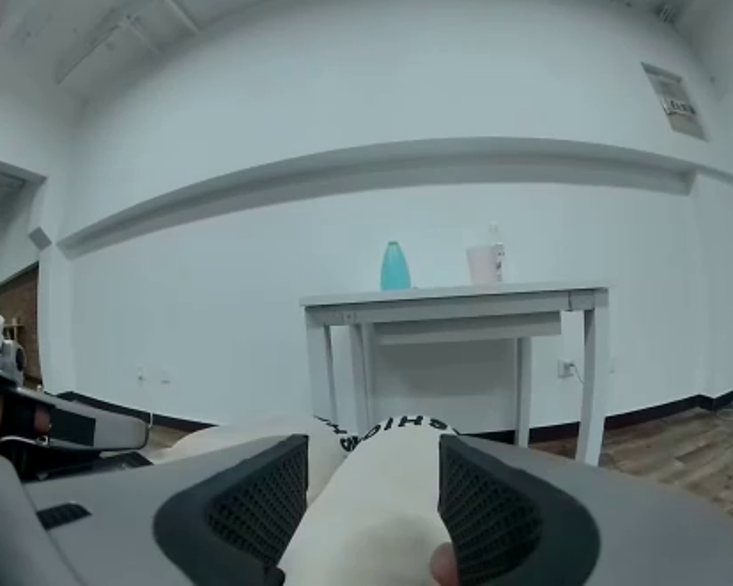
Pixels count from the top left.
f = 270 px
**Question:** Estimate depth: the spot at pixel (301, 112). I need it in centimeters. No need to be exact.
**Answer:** about 123 centimeters

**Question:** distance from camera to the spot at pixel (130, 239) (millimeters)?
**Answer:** about 1626 millimeters

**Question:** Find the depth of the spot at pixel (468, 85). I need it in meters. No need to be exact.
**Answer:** about 1.08 meters

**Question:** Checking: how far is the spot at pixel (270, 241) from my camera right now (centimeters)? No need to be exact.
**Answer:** about 138 centimeters

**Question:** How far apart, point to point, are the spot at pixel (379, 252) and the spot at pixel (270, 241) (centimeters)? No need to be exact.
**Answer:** about 59 centimeters

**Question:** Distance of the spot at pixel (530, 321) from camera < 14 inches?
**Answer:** no

